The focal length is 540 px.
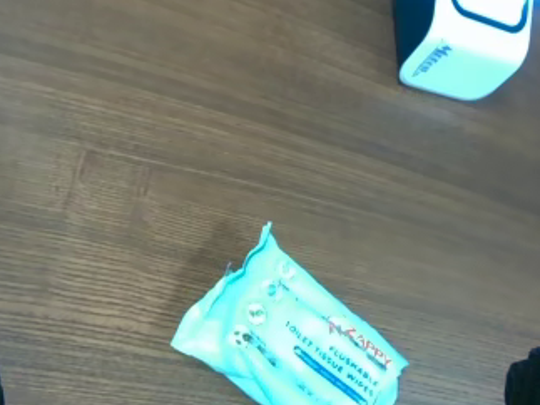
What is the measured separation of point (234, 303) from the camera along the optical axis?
282mm

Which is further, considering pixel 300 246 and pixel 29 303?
pixel 300 246

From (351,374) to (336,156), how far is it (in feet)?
0.484

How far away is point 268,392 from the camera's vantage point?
0.277 m

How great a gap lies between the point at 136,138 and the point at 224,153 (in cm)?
5.5

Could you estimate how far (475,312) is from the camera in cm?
37.7

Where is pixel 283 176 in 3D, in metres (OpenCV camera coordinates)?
(0.008, -0.017, 0.350)

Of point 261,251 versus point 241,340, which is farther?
point 261,251

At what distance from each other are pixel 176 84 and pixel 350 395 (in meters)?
0.210

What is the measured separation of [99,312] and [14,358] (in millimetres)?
44

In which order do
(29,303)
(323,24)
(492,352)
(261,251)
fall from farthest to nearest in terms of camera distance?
(323,24)
(492,352)
(261,251)
(29,303)

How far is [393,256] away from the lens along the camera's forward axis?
0.364 meters

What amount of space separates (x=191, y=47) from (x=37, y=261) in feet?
0.553

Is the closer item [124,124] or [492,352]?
[124,124]

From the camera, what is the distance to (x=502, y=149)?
1.460ft

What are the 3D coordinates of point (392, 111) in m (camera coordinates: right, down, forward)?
(0.092, -0.069, 0.409)

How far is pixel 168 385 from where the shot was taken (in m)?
0.279

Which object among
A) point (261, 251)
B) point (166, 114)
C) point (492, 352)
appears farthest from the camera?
point (492, 352)

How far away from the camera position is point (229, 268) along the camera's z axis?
1.031 feet

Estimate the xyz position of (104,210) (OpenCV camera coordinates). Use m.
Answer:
(-0.091, 0.004, 0.296)

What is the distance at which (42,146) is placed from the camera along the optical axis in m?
0.294

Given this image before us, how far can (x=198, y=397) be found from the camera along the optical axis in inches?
11.17

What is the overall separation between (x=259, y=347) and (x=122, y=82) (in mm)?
175
